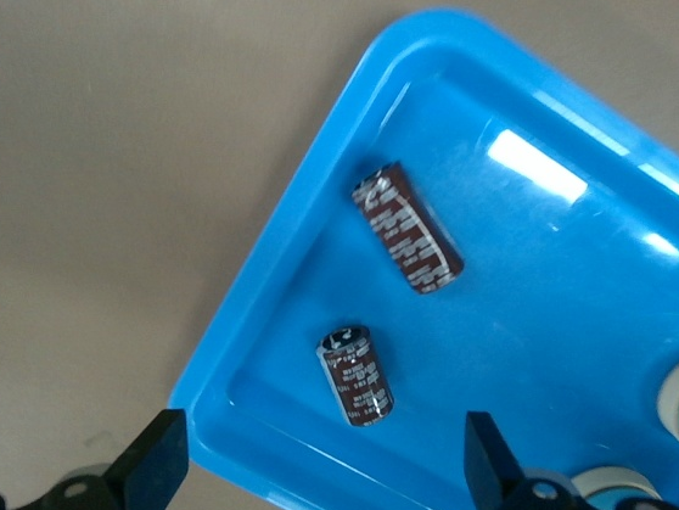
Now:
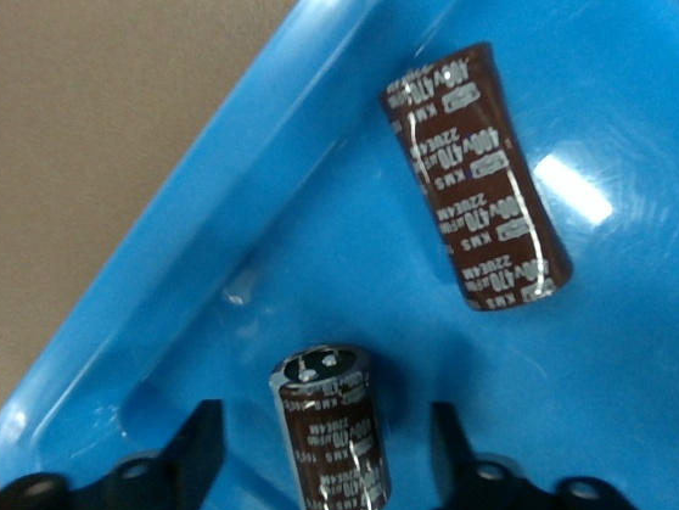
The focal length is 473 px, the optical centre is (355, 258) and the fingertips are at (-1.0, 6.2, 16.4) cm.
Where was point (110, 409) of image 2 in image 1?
[220, 390]
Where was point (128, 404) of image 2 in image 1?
[231, 385]
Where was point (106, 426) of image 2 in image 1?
[220, 399]
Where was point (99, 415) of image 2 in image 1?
[215, 394]
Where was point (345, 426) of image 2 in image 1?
[362, 368]
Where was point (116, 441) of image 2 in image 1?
[227, 407]
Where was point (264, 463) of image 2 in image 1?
[318, 403]
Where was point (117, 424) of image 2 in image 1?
[226, 397]
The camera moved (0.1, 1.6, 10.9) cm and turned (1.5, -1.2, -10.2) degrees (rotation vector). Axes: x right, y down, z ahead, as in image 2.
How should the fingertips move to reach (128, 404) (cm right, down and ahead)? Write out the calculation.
In image 1: (231, 385)
Lens distortion: small
Without the rotation = (231, 385) rotated by (-1.5, 1.2, 10.2) degrees = (219, 374)
Disparity in x = 219 − 128 = 91 px
Pixels from centre = 219 − 355 = -136 px
Depth = (focal length × move right − pixels from centre × move ahead) ÷ disparity = (473 × 0.1 − (-136) × 10.9) ÷ 91 = (47.3 − (-1482.4)) ÷ 91 = 1529.7 ÷ 91 = 16.8 cm
Right of the camera = (x − centre x) × depth ÷ focal length = (128 − 355) × 16.8 ÷ 473 = -8.1 cm
Down from the camera = (y − centre y) × depth ÷ focal length = (404 − 258) × 16.8 ÷ 473 = 5.2 cm
Offset = (right, down, depth) − fingertips = (-8.1, 5.2, 16.8) − (-1.0, 6.2, 16.4) = (-7.1, -1.0, 0.4) cm
Between the fingers? no
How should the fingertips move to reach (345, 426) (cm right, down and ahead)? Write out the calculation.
In image 1: (362, 368)
Lens distortion: small
Without the rotation = (362, 368) rotated by (-1.5, 1.2, 10.2) degrees = (351, 381)
Disparity in y = 381 − 426 = -45 px
Pixels from centre = 381 − 258 = 123 px
Depth = (focal length × move down − pixels from centre × move ahead) ÷ disparity = (473 × 1.6 − 123 × 10.9) ÷ (-45) = (756.8 − 1340.7) ÷ (-45) = -583.9 ÷ (-45) = 13.0 cm
Right of the camera = (x − centre x) × depth ÷ focal length = (345 − 355) × 13.0 ÷ 473 = -0.3 cm
Down from the camera = (y − centre y) × depth ÷ focal length = (426 − 258) × 13.0 ÷ 473 = 4.6 cm
Offset = (right, down, depth) − fingertips = (-0.3, 4.6, 13.0) − (-1.0, 6.2, 16.4) = (0.7, -1.6, -3.4) cm
Between the fingers? no
